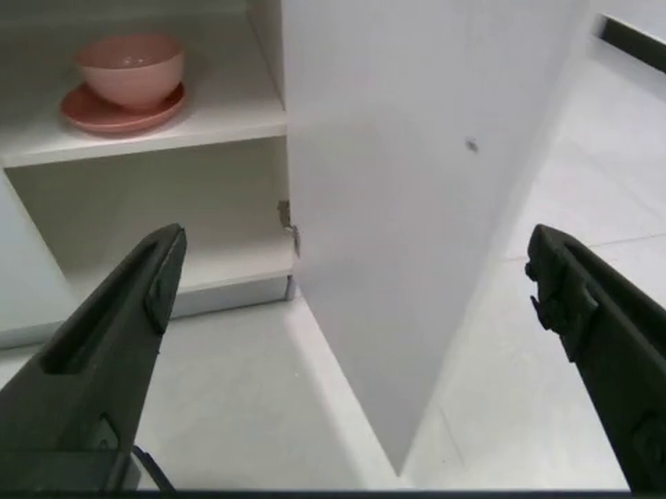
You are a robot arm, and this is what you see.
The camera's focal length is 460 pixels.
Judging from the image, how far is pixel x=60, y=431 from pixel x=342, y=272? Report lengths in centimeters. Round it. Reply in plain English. The 3D distance between pixel x=60, y=431 and pixel x=342, y=272 comes to 52 centimeters.
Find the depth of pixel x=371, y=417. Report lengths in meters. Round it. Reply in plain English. The depth of pixel x=371, y=417 is 0.63 meters.
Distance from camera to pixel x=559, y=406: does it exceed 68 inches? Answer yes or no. no
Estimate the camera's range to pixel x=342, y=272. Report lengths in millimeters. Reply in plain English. Pixel x=342, y=272 sits 583 millimeters from the camera.
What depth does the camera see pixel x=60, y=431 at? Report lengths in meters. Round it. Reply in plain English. The camera sees pixel x=60, y=431 at a depth of 0.06 meters.
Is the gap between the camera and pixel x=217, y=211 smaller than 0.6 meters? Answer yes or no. no
